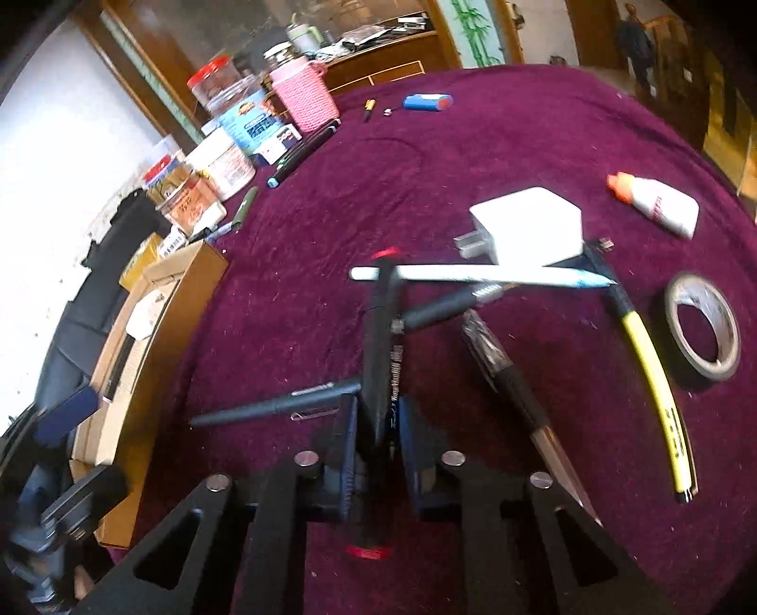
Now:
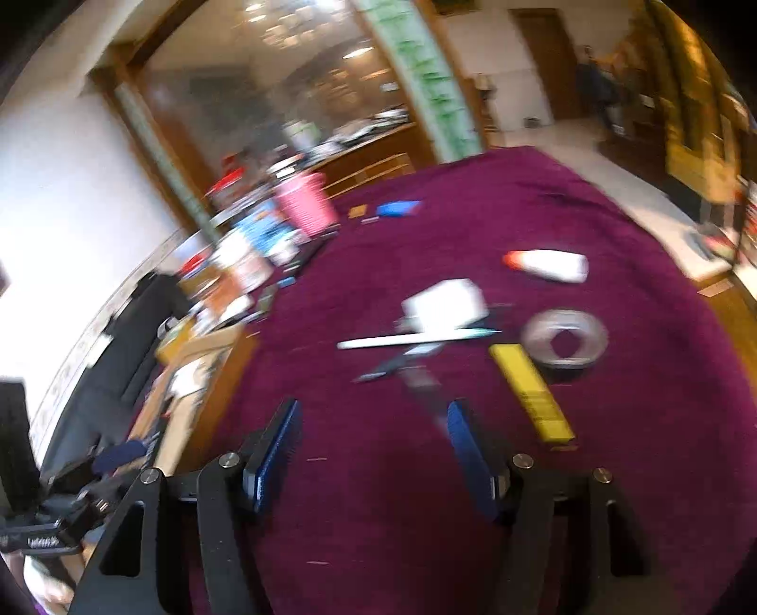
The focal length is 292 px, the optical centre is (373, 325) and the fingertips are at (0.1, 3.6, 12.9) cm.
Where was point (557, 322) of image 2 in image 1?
[687, 294]
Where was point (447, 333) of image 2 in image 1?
[532, 273]
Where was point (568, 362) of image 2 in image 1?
[708, 366]
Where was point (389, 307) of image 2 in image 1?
[422, 217]
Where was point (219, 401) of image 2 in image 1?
[169, 349]
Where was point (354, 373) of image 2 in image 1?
[366, 319]
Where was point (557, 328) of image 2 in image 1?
[689, 303]
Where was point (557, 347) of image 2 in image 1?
[686, 336]
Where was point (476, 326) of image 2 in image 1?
[582, 267]
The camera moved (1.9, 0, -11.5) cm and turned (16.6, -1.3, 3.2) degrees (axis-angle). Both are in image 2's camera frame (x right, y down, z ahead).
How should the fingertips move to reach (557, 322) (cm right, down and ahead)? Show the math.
Match in image 1: (687, 294)
Lens distortion: too large to triangulate
Estimated depth: about 19.1 cm
Right of the camera: about 14.0 cm
Down from the camera: about -0.2 cm
From the fingertips = (right, down, depth) - fingertips = (14.0, -0.2, 19.1) - (0.1, 3.6, 12.9) = (13.9, -3.8, 6.2) cm
Between the fingers? no
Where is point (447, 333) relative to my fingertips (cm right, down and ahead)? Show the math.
Match in image 1: (532, 273)
Lens distortion: too large to triangulate
Estimated depth: about 24.2 cm
Right of the camera: about 6.3 cm
Down from the camera: about 0.7 cm
From the fingertips = (right, down, depth) - fingertips = (6.3, 0.7, 24.2) - (0.1, 3.6, 12.9) = (6.2, -2.9, 11.3) cm
Between the fingers? no
